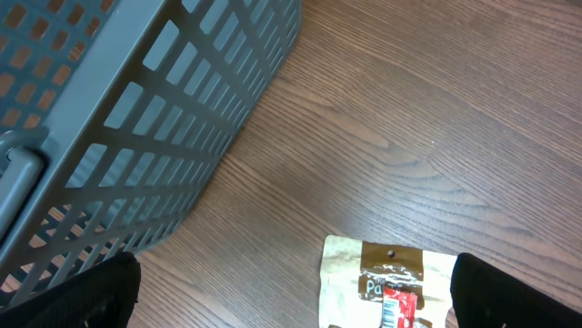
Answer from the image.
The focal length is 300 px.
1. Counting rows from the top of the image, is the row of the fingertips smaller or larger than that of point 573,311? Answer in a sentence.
The row number is smaller for the fingertips.
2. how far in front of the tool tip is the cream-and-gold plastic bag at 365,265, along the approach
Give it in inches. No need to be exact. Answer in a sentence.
The cream-and-gold plastic bag at 365,265 lies ahead of the gripper tips, along the gripper axis, by 7 inches.
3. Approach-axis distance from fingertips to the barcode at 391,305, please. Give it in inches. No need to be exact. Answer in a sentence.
Looking down the gripper's axis, the fingertips are behind the barcode at 391,305 by 6 inches.
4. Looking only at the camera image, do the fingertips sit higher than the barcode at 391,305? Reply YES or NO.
YES.
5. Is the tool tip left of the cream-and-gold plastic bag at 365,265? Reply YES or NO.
YES.
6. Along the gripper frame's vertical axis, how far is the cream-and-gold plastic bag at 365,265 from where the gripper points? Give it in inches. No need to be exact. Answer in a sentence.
The TCP, moving up or down in the gripper's own frame to center on the cream-and-gold plastic bag at 365,265, needs to go 7 inches down.
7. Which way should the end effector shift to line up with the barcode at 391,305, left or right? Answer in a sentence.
For alignment with the barcode at 391,305, the direction of travel is right.
